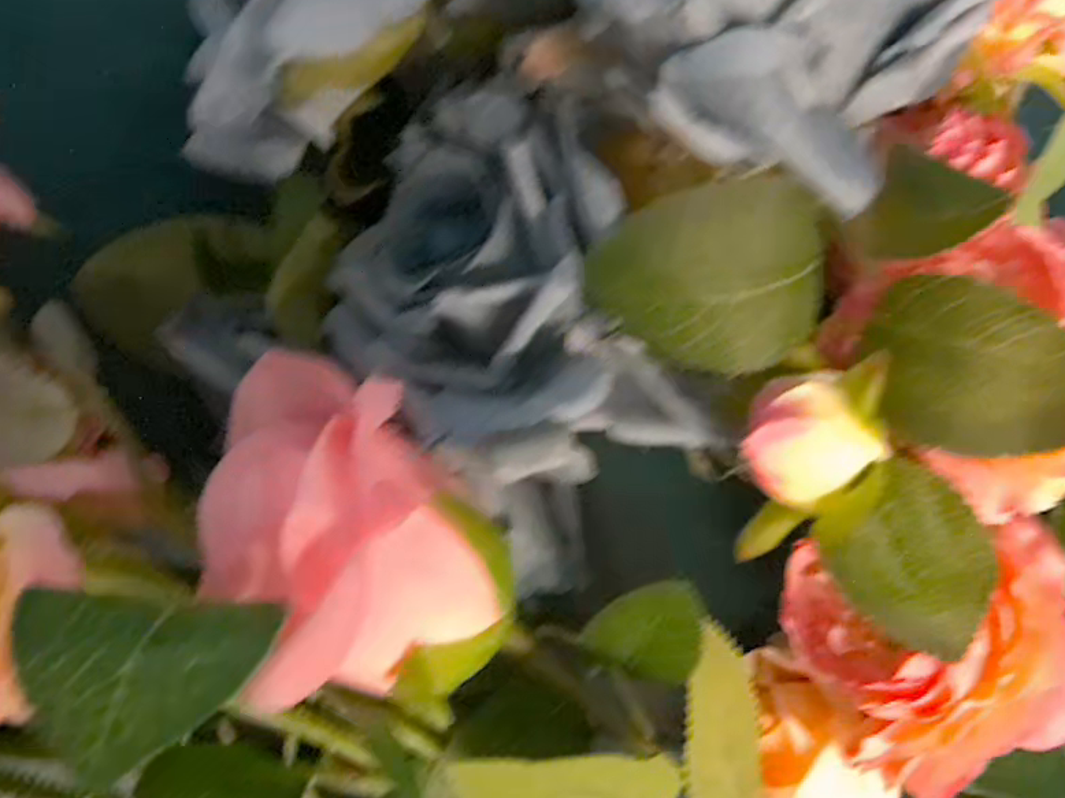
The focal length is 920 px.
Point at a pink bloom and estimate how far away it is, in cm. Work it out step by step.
Position in the image: (327, 535)
Edges: (252, 370), (389, 689)
Size in pixels = sqrt((389 - 252)^2 + (689 - 370)^2) = 347 px
True size ≈ 6.1 cm
Distance = focal length * true size / size in pixels = 920 * 6.1 / 347 = 16.2 cm
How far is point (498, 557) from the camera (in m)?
0.174
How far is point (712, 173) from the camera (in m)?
0.168
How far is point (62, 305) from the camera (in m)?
0.202
